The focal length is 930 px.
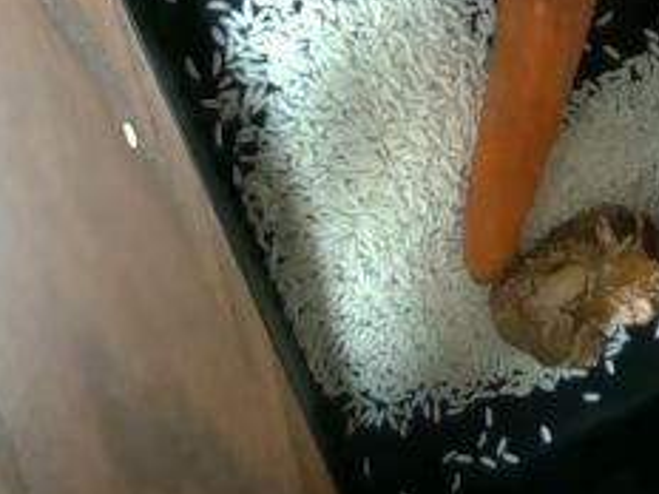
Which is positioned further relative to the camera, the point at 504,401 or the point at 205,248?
the point at 504,401

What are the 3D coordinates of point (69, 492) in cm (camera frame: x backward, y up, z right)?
(-27.5, -7.3, -7.6)

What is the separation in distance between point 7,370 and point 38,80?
80 millimetres

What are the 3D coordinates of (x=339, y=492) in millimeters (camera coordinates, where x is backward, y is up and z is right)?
(-275, -74, 3)

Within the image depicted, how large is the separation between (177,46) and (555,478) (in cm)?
18.4

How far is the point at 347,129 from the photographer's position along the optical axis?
0.871 feet

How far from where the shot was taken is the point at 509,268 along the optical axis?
0.906ft

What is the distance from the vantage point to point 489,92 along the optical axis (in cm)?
26.0

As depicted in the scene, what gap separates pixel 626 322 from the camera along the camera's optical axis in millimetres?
284

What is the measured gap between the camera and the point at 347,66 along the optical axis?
26.1cm

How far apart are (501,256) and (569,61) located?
5.9cm

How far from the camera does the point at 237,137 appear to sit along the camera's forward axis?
0.259 m

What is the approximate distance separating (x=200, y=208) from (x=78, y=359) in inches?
2.18

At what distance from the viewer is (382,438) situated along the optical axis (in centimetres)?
29.1

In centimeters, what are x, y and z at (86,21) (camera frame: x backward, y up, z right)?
(-24.7, 5.8, -6.2)

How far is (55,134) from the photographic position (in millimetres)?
252

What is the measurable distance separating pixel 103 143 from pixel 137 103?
1.4 cm

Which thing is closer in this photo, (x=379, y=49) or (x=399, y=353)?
(x=379, y=49)

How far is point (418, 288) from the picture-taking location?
11.10 inches

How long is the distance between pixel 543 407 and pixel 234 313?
0.109 meters
